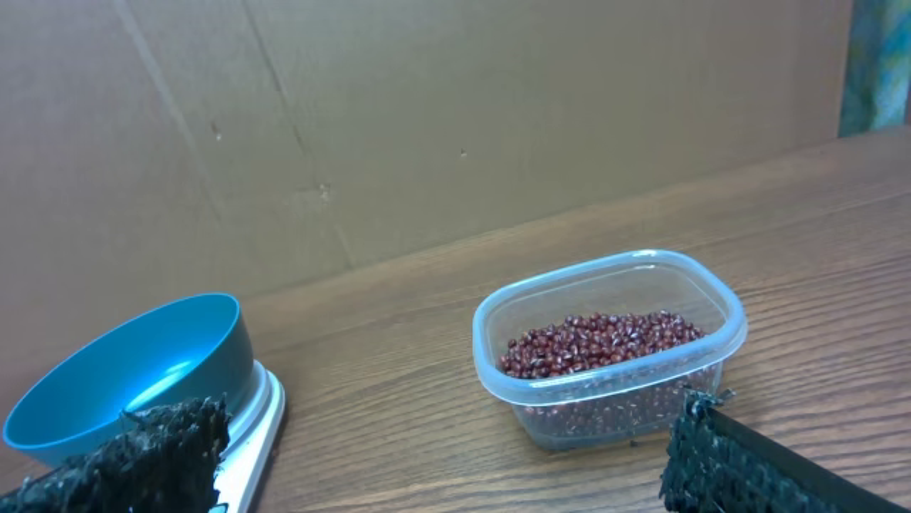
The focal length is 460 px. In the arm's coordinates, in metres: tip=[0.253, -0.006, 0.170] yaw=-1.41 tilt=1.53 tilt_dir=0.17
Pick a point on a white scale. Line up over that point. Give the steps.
White scale: at (254, 425)
Going straight down, the gripper lands: below the image
Gap right in the image: about -0.206 m
Gap up in the image: about 0.190 m
Image right, in the arm's axes = (cos(yaw), sin(yaw)) = (cos(-1.41), sin(-1.41)) = (0.160, -0.987)
Image up, in the arm's axes = (-sin(yaw), cos(yaw)) = (0.987, 0.160)
Move = gap right * image right + gap up * image up = -0.206 * (0.160, -0.987) + 0.190 * (0.987, 0.160) = (0.155, 0.234) m
New position = tip + move = (0.253, -0.006) + (0.155, 0.234) = (0.408, 0.228) m
Length of the move = sqrt(0.155^2 + 0.234^2) = 0.281 m
Lined up before the move (within 0.02 m)? 0.281 >= 0.02, so no
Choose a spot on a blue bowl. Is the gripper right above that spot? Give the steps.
Blue bowl: at (175, 356)
Going straight down, the gripper lands: below the image
Gap right in the image: about -0.306 m
Gap up in the image: about 0.267 m
Image right, in the arm's axes = (cos(yaw), sin(yaw)) = (cos(-1.41), sin(-1.41)) = (0.160, -0.987)
Image up, in the arm's axes = (-sin(yaw), cos(yaw)) = (0.987, 0.160)
Move = gap right * image right + gap up * image up = -0.306 * (0.160, -0.987) + 0.267 * (0.987, 0.160) = (0.215, 0.345) m
New position = tip + move = (0.253, -0.006) + (0.215, 0.345) = (0.468, 0.339) m
Length of the move = sqrt(0.215^2 + 0.345^2) = 0.407 m
Lined up (within 0.02 m)? 0.407 >= 0.02, so no
